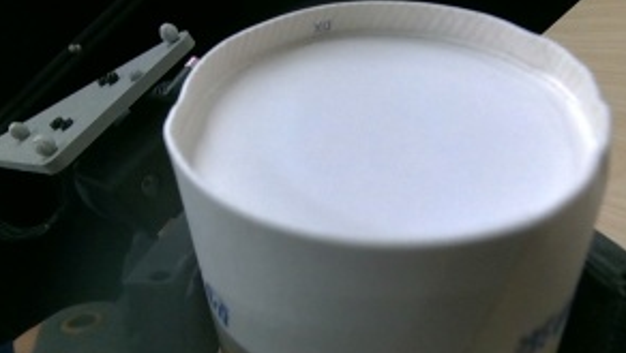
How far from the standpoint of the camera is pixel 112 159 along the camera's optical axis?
169 millimetres

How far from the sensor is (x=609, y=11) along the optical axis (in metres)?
0.440

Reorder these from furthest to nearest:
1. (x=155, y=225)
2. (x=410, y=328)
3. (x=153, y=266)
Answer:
(x=155, y=225) > (x=153, y=266) > (x=410, y=328)

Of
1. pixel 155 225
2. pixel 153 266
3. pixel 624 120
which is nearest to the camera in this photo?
pixel 153 266

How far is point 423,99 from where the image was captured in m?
0.069

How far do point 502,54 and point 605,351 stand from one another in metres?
0.050

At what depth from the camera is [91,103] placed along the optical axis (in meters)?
0.172

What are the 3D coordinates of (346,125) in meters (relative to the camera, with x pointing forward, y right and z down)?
(0.066, 0.005, -0.007)

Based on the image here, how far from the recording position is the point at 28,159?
162mm

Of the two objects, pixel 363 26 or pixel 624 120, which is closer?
pixel 363 26

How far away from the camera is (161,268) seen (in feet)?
0.243

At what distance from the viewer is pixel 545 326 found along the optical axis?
6.4cm

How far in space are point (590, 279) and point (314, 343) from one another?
0.154 ft

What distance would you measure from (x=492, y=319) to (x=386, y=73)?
4.0cm

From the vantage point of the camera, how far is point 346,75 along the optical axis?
76 millimetres

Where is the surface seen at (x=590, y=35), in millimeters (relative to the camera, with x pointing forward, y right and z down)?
(434, 262, -133)

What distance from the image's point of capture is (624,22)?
411 millimetres

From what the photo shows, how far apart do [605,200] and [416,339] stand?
0.919 ft

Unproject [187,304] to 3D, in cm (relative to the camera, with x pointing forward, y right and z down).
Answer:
(7.2, -1.9, 2.0)

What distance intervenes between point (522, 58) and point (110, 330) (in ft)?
0.243

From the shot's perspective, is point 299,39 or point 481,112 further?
point 299,39

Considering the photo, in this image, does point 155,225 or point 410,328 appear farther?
point 155,225

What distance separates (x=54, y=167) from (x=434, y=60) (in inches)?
5.26
